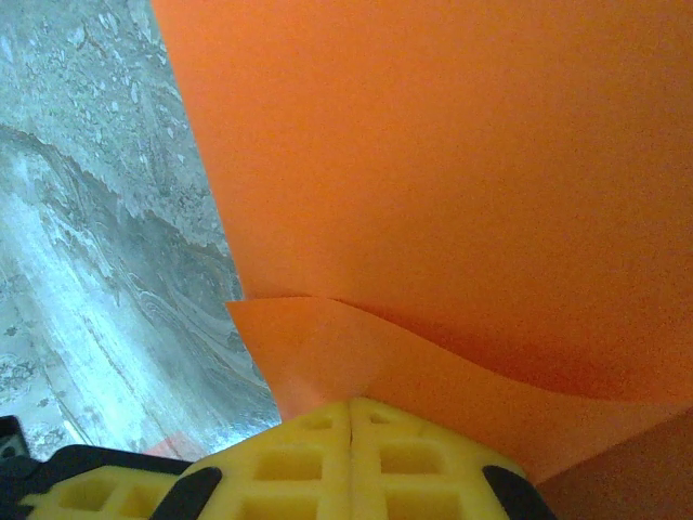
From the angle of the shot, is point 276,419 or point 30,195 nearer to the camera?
point 276,419

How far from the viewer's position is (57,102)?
156 millimetres

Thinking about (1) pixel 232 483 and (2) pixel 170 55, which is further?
(2) pixel 170 55

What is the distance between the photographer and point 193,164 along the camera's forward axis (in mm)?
105

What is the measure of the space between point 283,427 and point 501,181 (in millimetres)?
57

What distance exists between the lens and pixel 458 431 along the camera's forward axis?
7.5cm

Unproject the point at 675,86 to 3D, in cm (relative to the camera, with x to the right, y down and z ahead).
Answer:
(3.1, -1.6, 3.9)

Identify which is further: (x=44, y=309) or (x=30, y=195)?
(x=44, y=309)

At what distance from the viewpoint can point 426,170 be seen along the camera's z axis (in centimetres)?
6.0

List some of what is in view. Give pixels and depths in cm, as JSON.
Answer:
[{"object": "paper", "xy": [455, 163], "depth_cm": 5.7}]

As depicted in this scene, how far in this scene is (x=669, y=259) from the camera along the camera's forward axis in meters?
0.045

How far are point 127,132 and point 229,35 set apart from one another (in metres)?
0.064

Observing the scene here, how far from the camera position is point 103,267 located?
19.1 centimetres

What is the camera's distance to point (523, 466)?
0.220ft

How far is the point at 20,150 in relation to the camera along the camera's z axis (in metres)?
0.221

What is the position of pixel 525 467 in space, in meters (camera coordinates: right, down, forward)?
(0.028, 0.033, 0.067)

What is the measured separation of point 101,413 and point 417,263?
14.80 inches

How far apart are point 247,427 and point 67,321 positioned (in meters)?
0.234
